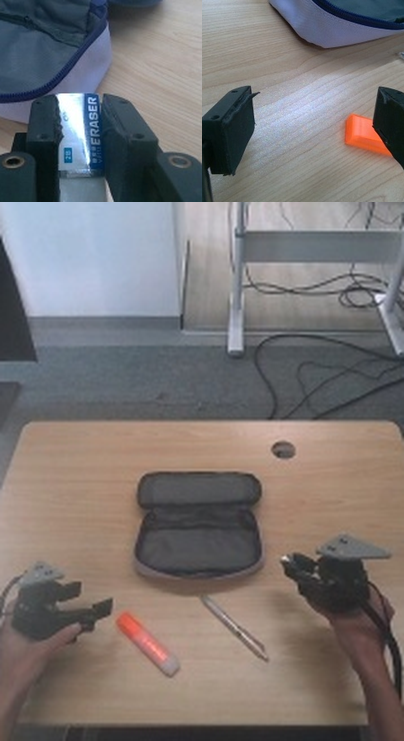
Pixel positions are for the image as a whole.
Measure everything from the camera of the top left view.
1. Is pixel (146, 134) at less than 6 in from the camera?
yes
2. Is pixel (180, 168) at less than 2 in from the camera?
no
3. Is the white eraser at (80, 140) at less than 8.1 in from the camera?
yes
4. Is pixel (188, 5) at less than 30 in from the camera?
yes
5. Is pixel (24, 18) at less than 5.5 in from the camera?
no
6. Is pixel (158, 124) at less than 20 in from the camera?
yes
